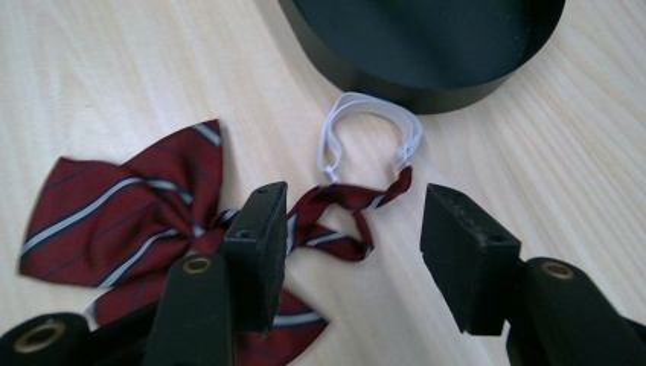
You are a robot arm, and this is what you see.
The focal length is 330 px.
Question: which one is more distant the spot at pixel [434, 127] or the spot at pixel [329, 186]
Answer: the spot at pixel [434, 127]

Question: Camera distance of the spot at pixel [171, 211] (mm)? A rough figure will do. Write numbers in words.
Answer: one hundred fifty-seven millimetres

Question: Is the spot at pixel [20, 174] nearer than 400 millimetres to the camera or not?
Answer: yes

